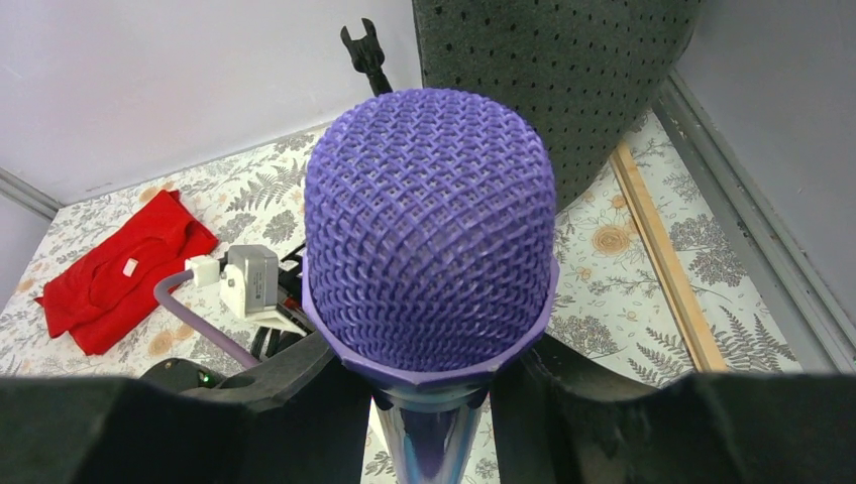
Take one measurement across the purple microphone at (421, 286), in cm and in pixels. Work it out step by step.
Actual span ~ 4.7 cm
Endpoints: (304, 286), (554, 286)
Apparent span = 554 - 304 = 250 px
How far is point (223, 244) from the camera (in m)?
0.682
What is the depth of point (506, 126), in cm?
7.2
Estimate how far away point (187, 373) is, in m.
0.285
